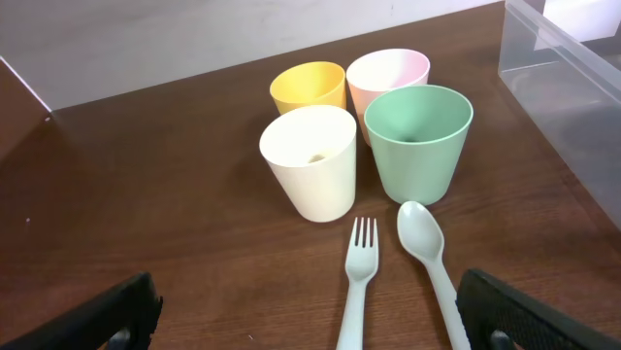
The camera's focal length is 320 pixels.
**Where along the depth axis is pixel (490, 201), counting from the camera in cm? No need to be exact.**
27

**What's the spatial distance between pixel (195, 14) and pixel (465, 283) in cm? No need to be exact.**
60

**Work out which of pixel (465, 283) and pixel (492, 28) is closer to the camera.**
pixel (465, 283)

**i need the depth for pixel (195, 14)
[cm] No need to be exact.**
54

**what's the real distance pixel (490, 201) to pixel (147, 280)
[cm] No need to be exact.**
26

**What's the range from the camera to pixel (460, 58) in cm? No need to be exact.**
43

